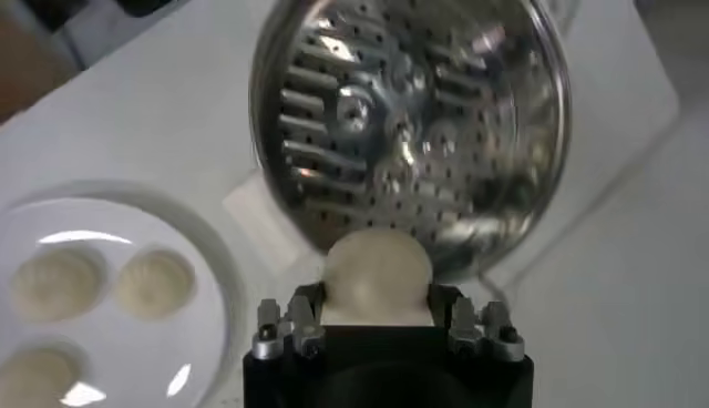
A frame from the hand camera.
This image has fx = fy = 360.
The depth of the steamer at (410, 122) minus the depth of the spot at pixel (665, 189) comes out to -28.2 cm.
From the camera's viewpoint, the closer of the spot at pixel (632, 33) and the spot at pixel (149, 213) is the spot at pixel (149, 213).
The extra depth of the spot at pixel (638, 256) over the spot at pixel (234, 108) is 10.7 cm.
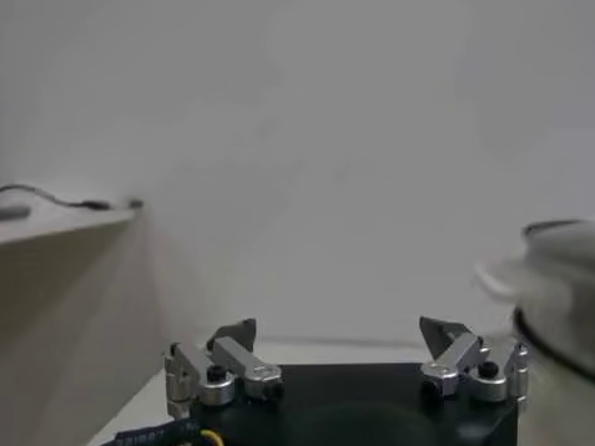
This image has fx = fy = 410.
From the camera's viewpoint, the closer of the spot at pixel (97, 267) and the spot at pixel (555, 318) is the spot at pixel (555, 318).
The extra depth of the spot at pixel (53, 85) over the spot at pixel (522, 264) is 38.8 cm.
